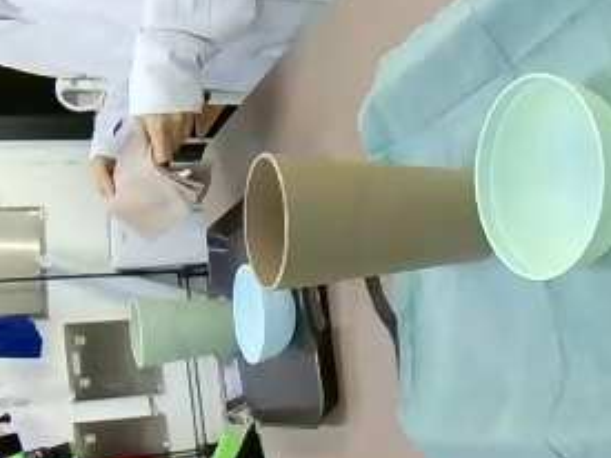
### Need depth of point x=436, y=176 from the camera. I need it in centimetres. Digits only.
53.1

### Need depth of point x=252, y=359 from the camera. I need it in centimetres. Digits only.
92.2

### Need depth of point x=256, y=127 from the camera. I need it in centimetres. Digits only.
104.9

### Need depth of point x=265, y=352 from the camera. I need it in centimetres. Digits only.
89.2

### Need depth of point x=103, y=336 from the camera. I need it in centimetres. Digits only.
442.2

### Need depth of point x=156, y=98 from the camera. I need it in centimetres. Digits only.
91.4

